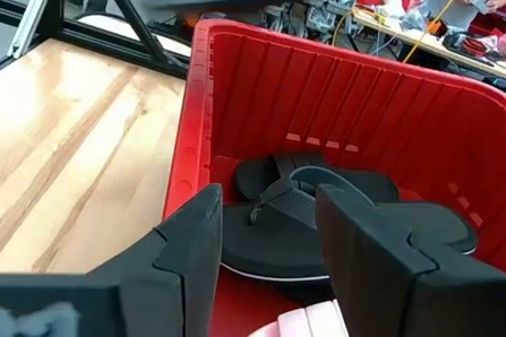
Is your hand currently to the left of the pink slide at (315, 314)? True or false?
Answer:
True.
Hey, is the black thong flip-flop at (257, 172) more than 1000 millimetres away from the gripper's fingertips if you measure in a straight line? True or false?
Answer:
False.
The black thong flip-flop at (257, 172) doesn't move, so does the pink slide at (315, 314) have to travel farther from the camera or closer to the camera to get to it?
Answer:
Farther.
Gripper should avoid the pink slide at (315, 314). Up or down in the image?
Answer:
Up.
